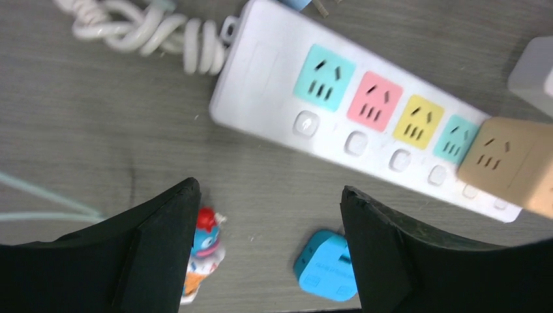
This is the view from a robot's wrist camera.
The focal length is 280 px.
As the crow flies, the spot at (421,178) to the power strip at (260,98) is 5.7 inches.
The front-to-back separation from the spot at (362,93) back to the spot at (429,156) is 1.2 inches.
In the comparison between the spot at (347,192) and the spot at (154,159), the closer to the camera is the spot at (347,192).
